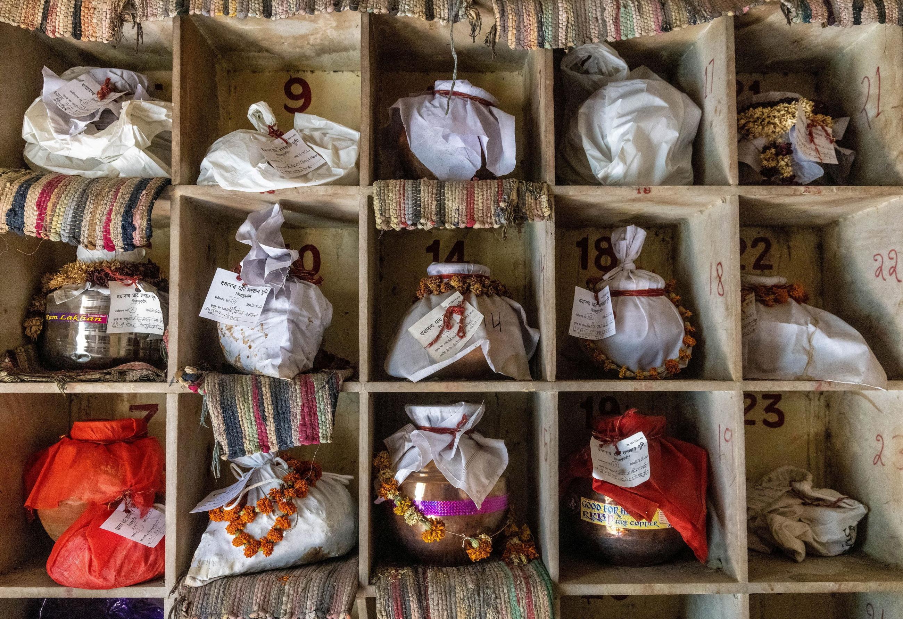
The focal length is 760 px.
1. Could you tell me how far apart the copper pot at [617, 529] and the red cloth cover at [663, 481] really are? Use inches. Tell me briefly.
About 4.1 inches apart.
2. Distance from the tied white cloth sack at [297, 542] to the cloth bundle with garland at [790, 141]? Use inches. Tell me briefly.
That's roughly 39.9 inches.
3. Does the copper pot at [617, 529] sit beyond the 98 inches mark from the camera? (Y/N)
N.
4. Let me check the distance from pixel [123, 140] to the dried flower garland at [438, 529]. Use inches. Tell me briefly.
Approximately 30.8 inches.
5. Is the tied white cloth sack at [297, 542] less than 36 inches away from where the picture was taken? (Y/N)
N.
